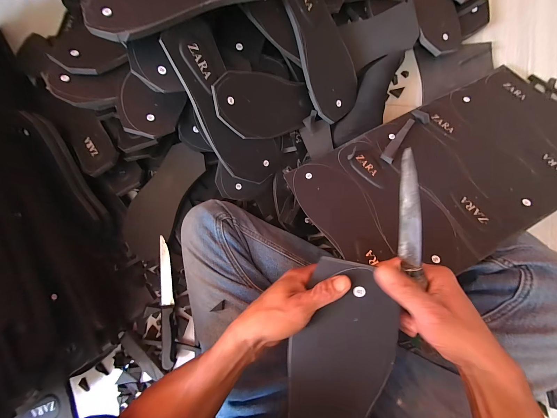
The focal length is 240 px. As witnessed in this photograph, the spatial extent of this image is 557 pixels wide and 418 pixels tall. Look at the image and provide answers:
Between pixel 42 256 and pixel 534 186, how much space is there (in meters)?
0.829

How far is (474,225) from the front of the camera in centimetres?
34.6

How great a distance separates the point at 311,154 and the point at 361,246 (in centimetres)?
19.8

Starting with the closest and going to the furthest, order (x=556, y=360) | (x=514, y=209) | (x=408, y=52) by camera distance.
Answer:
1. (x=556, y=360)
2. (x=514, y=209)
3. (x=408, y=52)

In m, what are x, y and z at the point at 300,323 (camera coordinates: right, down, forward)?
(0.022, 0.112, 0.235)

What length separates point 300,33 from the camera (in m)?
0.392

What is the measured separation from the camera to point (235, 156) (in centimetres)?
40.1

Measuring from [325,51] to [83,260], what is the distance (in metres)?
0.586

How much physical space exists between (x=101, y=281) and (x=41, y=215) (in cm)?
16.9

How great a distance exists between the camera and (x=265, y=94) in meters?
0.401

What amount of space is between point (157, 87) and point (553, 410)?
0.841m

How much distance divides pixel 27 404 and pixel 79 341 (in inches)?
3.65

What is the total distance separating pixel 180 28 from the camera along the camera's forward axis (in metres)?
0.318

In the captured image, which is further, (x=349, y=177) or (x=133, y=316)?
(x=133, y=316)

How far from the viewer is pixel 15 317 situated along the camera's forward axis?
0.366 metres

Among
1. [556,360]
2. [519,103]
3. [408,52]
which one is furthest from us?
[408,52]

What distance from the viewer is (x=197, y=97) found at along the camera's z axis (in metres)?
0.352

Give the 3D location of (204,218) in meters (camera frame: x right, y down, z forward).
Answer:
(-0.117, 0.015, 0.379)

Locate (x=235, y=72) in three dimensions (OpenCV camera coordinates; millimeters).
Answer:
(-66, -209, 364)

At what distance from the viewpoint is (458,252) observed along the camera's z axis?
333mm

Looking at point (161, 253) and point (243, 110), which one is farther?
point (161, 253)

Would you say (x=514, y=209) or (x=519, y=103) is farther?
(x=519, y=103)

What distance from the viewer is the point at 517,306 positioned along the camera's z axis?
12.00 inches
